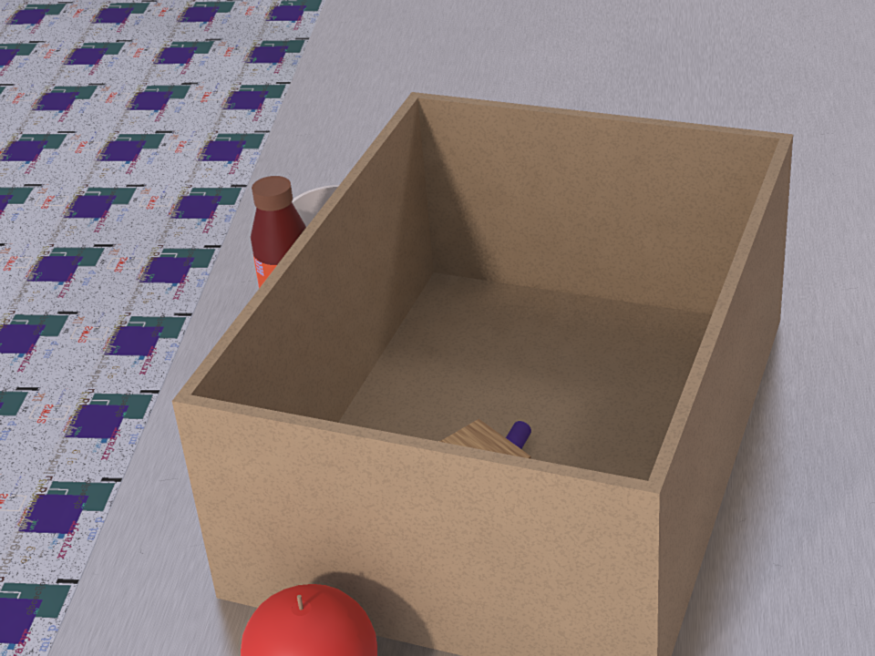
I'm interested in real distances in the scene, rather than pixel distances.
Please compute the straight-line distance between point (170, 228) and point (607, 416). Tell me briefly. -> Somewhere around 1.58 m.
For point (72, 41) and point (663, 348), whose distance to the camera is larger? Answer in a sentence. -> Point (72, 41) sits farther back.
Depth reading at point (497, 269)? Tell me briefly. -> Roughly 1.30 m.
How far is point (72, 41) to point (497, 269)? Tell me briefly. -> ~2.16 m
If I'm looking through this camera, how far away is point (237, 305)? Answer in a sentence. -> I'd estimate 1.31 m.
how far away is point (170, 228) from the camera in this shot
Tell me briefly. -> About 2.61 m from the camera.
What depth does the camera see point (324, 324) at? Answer in a sentence. -> It's roughly 1.12 m from the lens.
